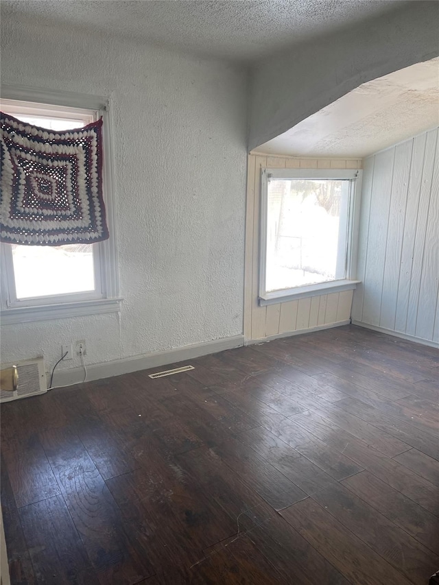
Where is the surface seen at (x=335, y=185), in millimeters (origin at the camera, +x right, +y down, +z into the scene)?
(1153, -1067, 4133)

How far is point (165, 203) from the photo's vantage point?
3.11 metres

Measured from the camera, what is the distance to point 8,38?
2393 mm

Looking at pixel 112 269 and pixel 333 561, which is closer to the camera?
pixel 333 561

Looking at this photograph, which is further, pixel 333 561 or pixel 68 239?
pixel 68 239

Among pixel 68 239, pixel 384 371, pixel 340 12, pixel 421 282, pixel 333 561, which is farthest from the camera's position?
pixel 421 282

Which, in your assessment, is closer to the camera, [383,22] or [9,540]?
[9,540]

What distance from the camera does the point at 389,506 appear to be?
175 centimetres

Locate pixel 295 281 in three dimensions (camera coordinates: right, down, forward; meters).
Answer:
(0.75, -0.11, 4.08)

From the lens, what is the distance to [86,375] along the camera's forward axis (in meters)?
2.98

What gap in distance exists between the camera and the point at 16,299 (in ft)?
8.75

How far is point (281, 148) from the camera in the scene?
11.2 ft

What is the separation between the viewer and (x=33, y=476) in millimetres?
1939

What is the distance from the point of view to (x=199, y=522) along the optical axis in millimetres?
1660

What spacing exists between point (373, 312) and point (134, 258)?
2567mm

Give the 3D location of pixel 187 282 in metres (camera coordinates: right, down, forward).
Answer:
(-0.26, -0.08, 3.34)

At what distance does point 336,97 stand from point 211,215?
1250mm

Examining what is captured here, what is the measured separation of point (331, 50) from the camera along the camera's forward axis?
8.47 ft

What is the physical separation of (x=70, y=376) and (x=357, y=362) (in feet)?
7.28

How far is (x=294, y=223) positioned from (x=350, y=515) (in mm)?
2733

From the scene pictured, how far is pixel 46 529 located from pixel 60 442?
642 millimetres

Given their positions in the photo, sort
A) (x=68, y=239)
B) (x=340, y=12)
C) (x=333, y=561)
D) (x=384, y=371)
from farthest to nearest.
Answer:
1. (x=384, y=371)
2. (x=68, y=239)
3. (x=340, y=12)
4. (x=333, y=561)

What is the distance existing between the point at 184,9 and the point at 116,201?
1228 mm
